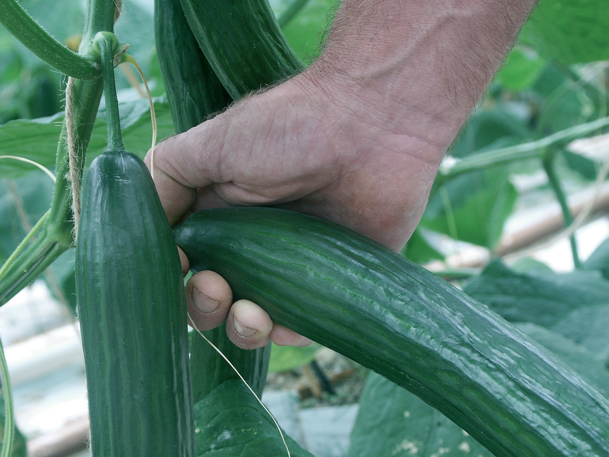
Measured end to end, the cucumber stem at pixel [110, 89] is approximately 0.050 m.
